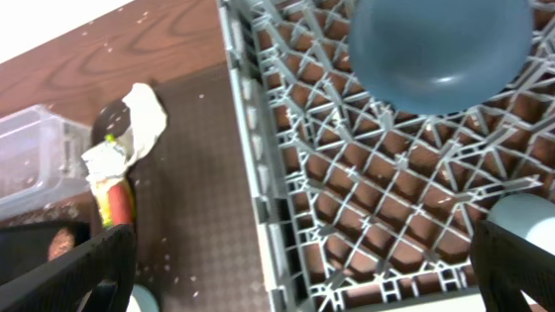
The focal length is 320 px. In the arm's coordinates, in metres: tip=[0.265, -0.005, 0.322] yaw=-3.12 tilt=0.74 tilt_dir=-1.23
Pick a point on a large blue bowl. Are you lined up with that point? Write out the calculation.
Large blue bowl: at (441, 30)
Spot straight below the gripper: (379, 227)
Error right in the picture: about 0.078 m
Error up in the picture: about 0.193 m
Picture right, in the arm's axes = (cos(yaw), sin(yaw)) = (cos(-3.12), sin(-3.12)) = (-1.000, -0.022)
Picture up, in the arm's axes = (-sin(yaw), cos(yaw)) = (0.022, -1.000)
Move = error right * picture right + error up * picture up = 0.078 * (-1.000, -0.022) + 0.193 * (0.022, -1.000) = (-0.074, -0.195) m
Goal = tip + move = (0.265, -0.005) + (-0.074, -0.195) = (0.191, -0.200) m
Length of the move = sqrt((-0.074)^2 + (-0.195)^2) = 0.209 m
Lined up (within 0.02 m)? 0.209 >= 0.02, so no
